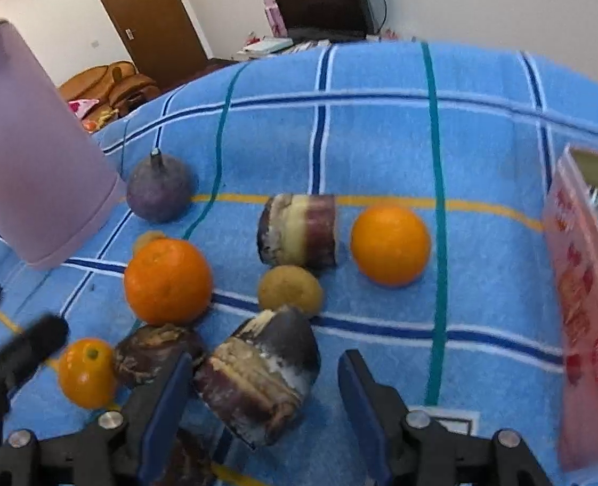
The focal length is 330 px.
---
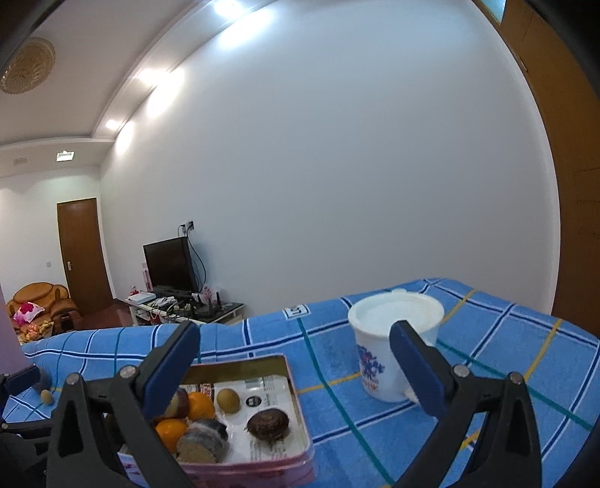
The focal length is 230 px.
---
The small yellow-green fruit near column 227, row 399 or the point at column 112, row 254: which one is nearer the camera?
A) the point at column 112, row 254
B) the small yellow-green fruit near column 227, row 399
B) the small yellow-green fruit near column 227, row 399

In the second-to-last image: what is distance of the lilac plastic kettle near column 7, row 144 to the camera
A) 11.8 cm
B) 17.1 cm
B) 17.1 cm

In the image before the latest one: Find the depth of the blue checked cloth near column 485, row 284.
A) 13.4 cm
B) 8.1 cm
A) 13.4 cm

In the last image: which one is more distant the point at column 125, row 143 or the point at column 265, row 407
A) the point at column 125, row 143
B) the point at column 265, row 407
A) the point at column 125, row 143

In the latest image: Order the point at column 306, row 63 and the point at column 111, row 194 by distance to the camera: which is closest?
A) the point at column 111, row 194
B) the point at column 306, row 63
B) the point at column 306, row 63

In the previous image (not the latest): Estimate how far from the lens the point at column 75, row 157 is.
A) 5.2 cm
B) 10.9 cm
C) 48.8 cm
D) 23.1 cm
D) 23.1 cm

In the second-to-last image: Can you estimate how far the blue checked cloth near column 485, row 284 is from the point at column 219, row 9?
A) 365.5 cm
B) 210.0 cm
A) 365.5 cm

